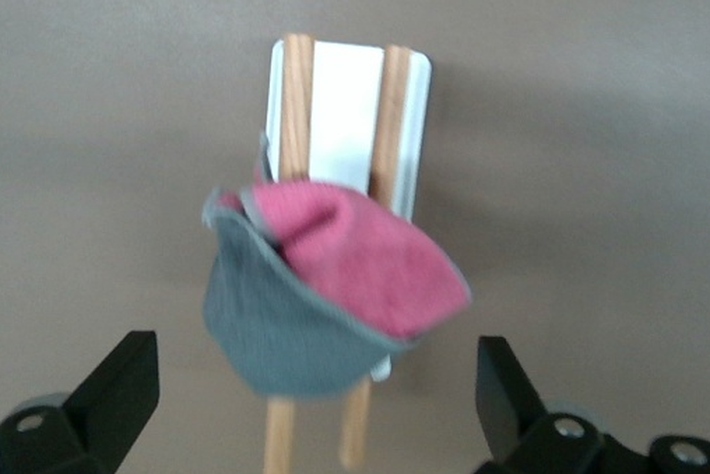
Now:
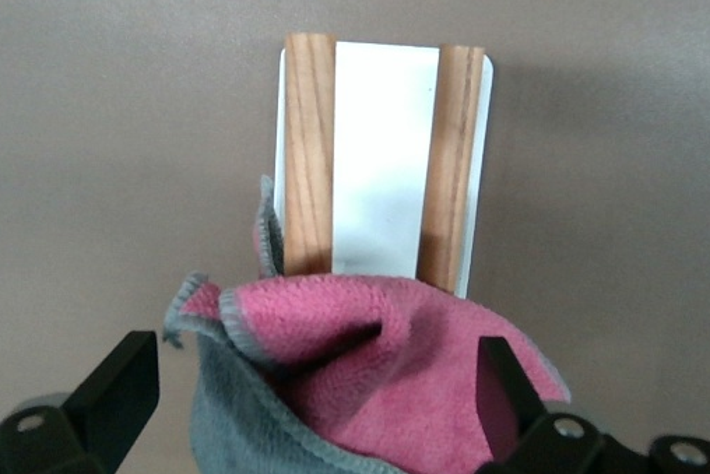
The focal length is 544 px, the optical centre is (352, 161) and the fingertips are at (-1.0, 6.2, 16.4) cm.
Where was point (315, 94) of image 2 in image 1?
[301, 73]
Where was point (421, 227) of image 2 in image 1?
[369, 167]
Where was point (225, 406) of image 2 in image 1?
[237, 269]
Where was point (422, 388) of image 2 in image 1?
[365, 268]
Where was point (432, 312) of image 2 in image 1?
[372, 214]
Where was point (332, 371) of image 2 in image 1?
[307, 241]
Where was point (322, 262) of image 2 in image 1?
[303, 177]
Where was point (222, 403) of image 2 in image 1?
[235, 268]
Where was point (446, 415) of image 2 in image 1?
[381, 291]
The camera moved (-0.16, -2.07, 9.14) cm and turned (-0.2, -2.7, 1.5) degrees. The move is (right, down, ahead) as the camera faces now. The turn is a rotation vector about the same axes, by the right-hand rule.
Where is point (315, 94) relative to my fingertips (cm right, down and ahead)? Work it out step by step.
Same point in image 1: (301, 73)
Lens distortion: small
Without the rotation = (301, 73) rotated by (0.2, 2.7, -1.5) degrees = (324, 72)
Parallax in y = 72 - 94 = -22 px
Pixels from centre = 72 - 161 = -89 px
Depth = (focal length * move down - pixels from centre * move ahead) / parallax = (544 * (-2.07) - (-89) * 9.14) / (-22) = (-1126.08 - (-813.46)) / (-22) = -312.62 / (-22) = 14.2 cm
Right of the camera = (x - centre x) * depth / focal length = (315 - 352) * 14.2 / 544 = -1.0 cm
Down from the camera = (y - centre y) * depth / focal length = (94 - 161) * 14.2 / 544 = -1.7 cm
From the fingertips = (right, down, depth) - fingertips = (-1.0, -1.7, 14.2) - (-1.0, 6.2, 16.4) = (0.0, -7.9, -2.2) cm
Would closing now pinch that exact spot? no
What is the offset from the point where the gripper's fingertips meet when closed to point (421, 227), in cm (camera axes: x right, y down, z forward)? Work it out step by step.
Same point in image 1: (369, 167)
Lens distortion: small
Without the rotation = (369, 167) rotated by (0.2, 2.7, -1.5) degrees = (395, 164)
Parallax in y = 164 - 227 = -63 px
Pixels from centre = 164 - 161 = 3 px
Depth = (focal length * move down - pixels from centre * move ahead) / parallax = (544 * (-2.07) - 3 * 9.14) / (-63) = (-1126.08 - 27.42) / (-63) = -1153.5 / (-63) = 18.3 cm
Right of the camera = (x - centre x) * depth / focal length = (421 - 352) * 18.3 / 544 = 2.3 cm
Down from the camera = (y - centre y) * depth / focal length = (227 - 161) * 18.3 / 544 = 2.2 cm
From the fingertips = (right, down, depth) - fingertips = (2.3, 2.2, 18.3) - (-1.0, 6.2, 16.4) = (3.3, -4.0, 1.9) cm
Would closing now pinch that exact spot? no
